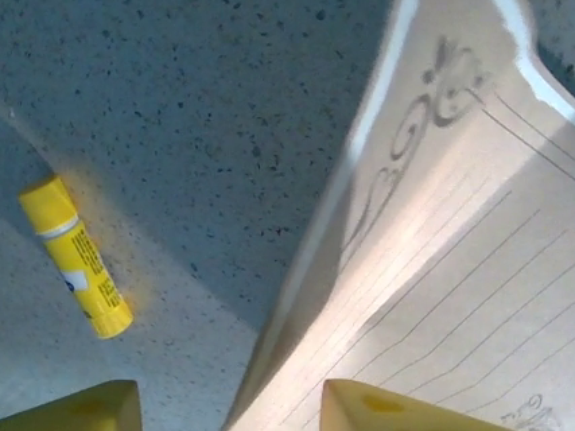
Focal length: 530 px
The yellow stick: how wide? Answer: About 0.023 metres.
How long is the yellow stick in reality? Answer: About 0.100 metres.
